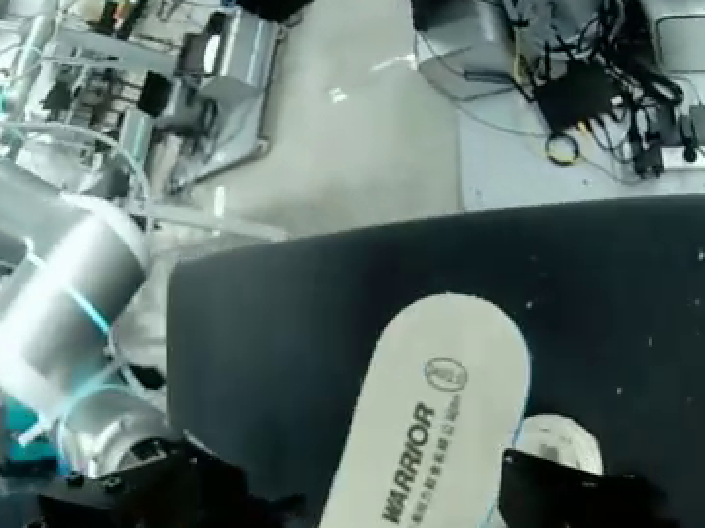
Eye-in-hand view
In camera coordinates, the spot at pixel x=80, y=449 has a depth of 0.233 m.
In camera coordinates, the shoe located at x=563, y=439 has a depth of 0.197 m.
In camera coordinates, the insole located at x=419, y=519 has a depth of 0.134 m.
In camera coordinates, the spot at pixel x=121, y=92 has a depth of 2.832 m.
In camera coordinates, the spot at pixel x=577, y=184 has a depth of 0.834 m.
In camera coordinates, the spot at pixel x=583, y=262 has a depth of 0.239 m.
